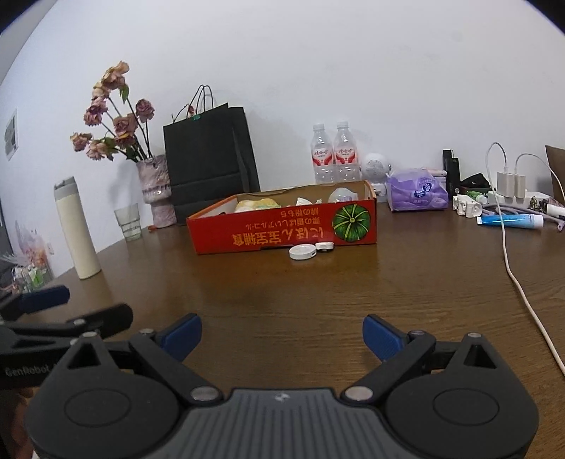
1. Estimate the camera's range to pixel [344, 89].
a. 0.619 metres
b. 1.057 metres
a. 0.619 metres
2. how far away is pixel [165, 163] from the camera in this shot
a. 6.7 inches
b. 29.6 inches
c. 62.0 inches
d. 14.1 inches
b. 29.6 inches
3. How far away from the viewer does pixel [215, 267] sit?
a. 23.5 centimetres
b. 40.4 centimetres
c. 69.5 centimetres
b. 40.4 centimetres
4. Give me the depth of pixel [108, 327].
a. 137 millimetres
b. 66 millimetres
a. 137 millimetres
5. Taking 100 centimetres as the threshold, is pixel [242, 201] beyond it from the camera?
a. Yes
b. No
b. No
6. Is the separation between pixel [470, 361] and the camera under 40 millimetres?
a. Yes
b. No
b. No
